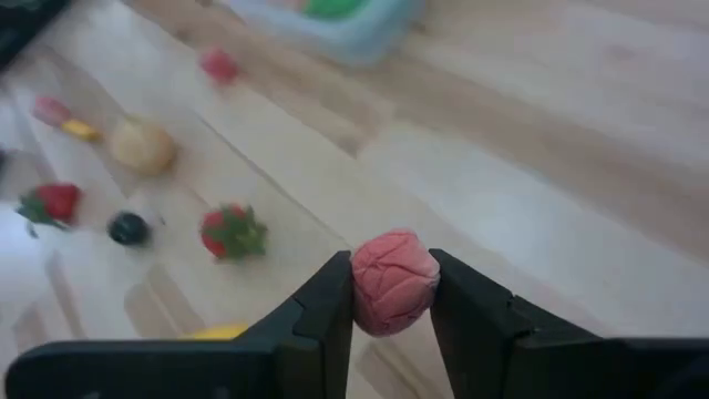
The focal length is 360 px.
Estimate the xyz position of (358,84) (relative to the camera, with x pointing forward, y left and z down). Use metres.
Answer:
(0.251, -0.002, -0.082)

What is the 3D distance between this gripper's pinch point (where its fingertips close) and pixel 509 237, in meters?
0.094

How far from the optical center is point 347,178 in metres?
0.224

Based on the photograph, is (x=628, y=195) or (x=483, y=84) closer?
(x=628, y=195)

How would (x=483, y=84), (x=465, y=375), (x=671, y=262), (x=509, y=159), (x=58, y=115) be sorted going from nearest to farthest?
(x=465, y=375), (x=671, y=262), (x=509, y=159), (x=483, y=84), (x=58, y=115)

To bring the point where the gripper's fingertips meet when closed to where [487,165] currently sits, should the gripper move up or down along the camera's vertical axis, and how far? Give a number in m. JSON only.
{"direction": "up", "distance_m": 0.038}

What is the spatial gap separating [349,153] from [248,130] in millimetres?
91

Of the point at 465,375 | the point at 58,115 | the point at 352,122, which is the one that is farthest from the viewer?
the point at 58,115

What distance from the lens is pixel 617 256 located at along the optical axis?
0.517 ft

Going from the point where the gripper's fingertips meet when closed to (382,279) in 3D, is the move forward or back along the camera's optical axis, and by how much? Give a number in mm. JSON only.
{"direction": "back", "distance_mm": 19}

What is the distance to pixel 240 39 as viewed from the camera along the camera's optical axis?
1.062ft

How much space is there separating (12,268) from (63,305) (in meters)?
0.089

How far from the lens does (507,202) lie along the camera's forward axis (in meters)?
0.184

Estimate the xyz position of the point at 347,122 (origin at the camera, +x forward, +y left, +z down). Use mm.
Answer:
(242, 6, -53)

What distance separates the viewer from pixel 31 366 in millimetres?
35

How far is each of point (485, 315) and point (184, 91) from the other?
0.335 meters

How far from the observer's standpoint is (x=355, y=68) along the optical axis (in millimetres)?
258

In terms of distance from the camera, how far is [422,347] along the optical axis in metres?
0.171

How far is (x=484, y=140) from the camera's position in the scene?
0.202m

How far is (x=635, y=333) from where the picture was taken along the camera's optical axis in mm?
145

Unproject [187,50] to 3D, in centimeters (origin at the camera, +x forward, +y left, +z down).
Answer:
(34.9, 16.4, -14.8)

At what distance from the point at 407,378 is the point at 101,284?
0.769 feet

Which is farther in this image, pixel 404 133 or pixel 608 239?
pixel 404 133

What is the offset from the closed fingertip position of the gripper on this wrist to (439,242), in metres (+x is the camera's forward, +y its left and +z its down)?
(0.079, -0.033, 0.002)

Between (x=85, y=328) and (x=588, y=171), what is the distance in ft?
1.090

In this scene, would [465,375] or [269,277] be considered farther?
[269,277]

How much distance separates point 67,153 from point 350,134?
30.7cm
